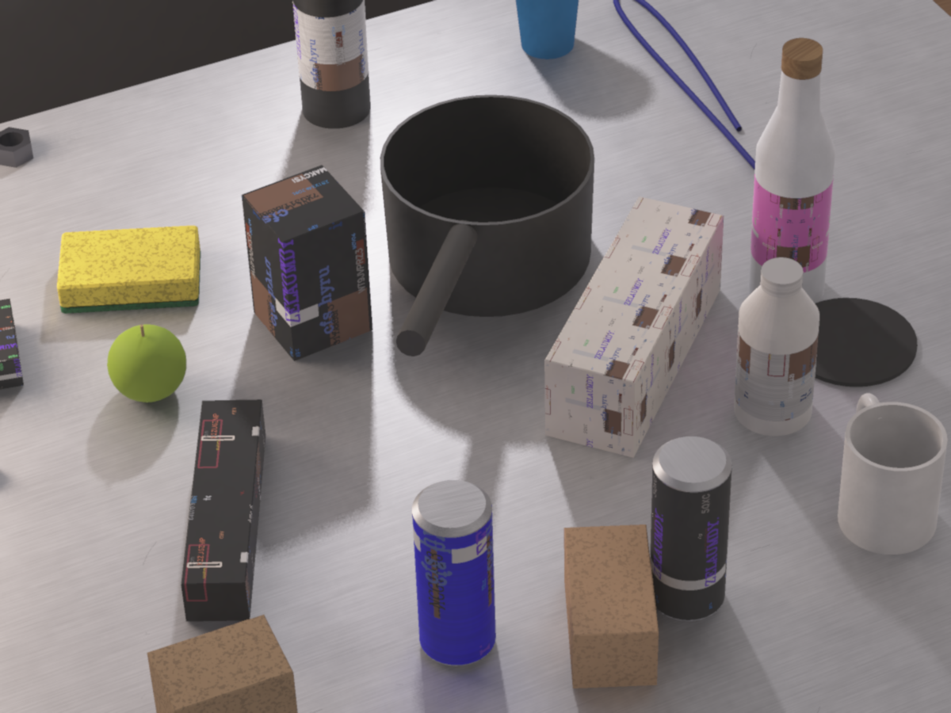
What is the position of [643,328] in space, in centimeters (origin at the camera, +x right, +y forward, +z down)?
(12.4, 196.5, -2.1)

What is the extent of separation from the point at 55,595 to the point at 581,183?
56.0cm

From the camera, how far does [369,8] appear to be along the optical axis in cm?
260.6

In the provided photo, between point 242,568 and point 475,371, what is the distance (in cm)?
29.5

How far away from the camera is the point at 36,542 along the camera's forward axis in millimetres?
1921

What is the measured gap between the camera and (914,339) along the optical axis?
6.750 feet

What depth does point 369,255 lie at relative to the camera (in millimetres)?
2158

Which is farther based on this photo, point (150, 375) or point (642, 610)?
point (150, 375)

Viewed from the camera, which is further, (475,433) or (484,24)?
(484,24)

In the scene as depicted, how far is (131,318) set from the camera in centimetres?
210.6

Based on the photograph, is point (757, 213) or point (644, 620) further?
point (757, 213)

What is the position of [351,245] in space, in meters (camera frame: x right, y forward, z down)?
(-0.095, 2.022, -0.084)

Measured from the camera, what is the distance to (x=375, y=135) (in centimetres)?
228.0

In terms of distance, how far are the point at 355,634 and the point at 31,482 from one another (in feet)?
0.961

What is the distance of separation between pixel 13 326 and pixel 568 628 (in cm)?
52.4

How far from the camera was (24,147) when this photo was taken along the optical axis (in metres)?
2.254

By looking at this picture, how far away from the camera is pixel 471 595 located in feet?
5.817
